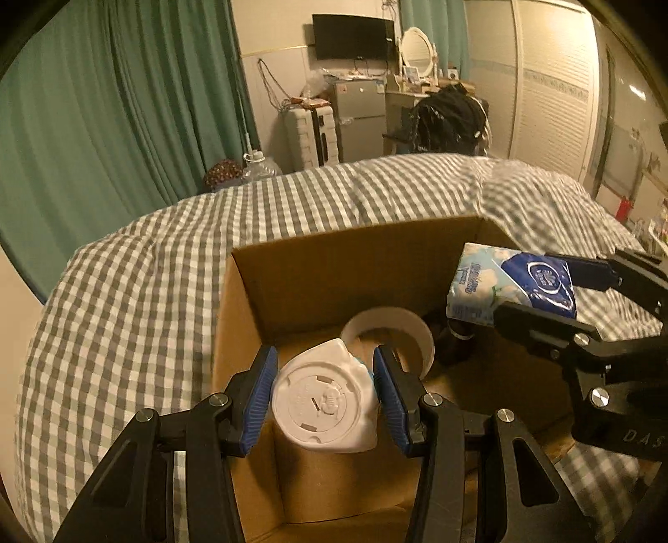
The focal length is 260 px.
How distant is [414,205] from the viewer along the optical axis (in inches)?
12.77

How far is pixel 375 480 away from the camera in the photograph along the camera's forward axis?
0.148m

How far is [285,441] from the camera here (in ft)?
0.570

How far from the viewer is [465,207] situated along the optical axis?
1.027ft

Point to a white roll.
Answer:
[388, 334]

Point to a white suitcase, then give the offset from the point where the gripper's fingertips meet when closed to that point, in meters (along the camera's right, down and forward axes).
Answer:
(309, 133), offset (-0.099, -1.035, 1.348)

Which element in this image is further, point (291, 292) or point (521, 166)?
point (521, 166)

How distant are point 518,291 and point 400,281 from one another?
0.122 metres

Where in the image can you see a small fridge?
(358, 112)

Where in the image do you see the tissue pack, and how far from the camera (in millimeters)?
(511, 287), 97 millimeters

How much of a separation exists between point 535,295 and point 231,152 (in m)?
2.253

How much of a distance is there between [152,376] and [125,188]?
59.28 inches

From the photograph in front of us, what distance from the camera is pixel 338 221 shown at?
322mm

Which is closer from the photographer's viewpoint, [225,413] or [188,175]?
[225,413]

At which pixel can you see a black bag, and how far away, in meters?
(449,117), 0.963 meters

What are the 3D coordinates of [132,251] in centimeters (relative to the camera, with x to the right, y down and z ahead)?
(-23.3, -4.2, 24.7)

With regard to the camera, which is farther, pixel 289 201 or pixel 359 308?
pixel 289 201

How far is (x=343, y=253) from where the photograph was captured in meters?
0.184

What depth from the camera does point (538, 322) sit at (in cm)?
7.7

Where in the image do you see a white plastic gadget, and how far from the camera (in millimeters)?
(323, 407), 90 millimeters

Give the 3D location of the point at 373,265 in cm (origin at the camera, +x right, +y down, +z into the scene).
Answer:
(3.8, -1.6, 19.6)

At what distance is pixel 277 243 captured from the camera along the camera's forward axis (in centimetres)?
17.0

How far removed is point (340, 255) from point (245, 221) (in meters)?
0.197
